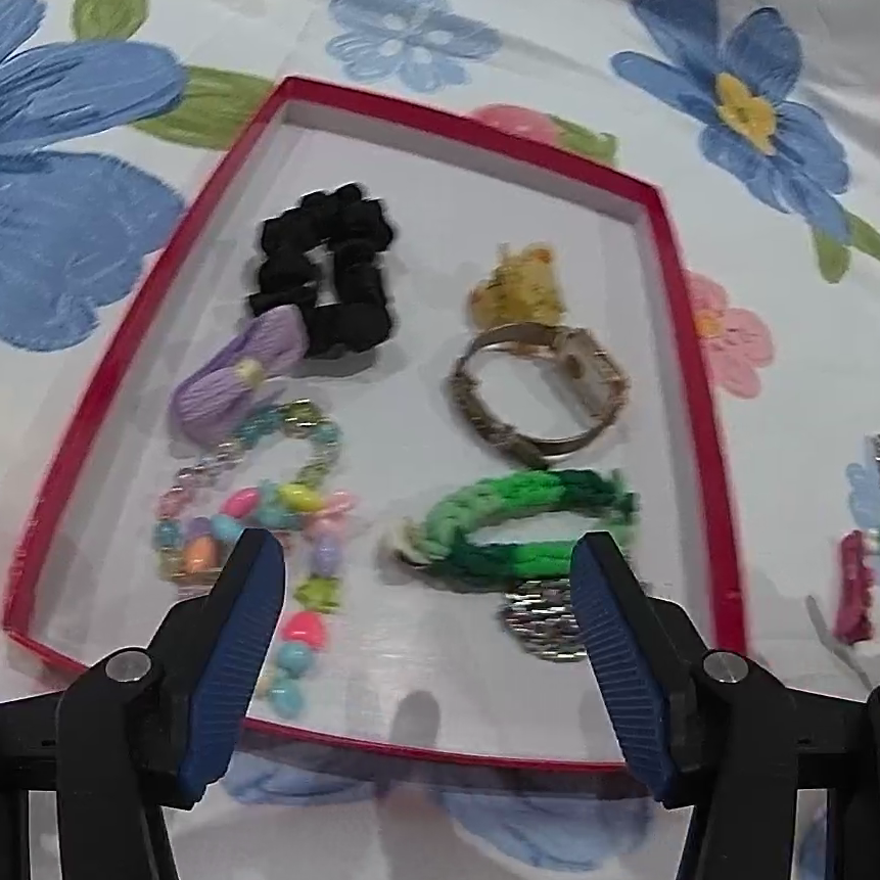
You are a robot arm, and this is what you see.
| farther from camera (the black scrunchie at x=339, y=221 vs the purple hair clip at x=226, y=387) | black scrunchie |
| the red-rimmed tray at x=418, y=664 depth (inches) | 7 |
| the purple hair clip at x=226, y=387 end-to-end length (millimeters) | 53 |
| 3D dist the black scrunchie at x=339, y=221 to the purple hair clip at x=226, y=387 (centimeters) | 9 |
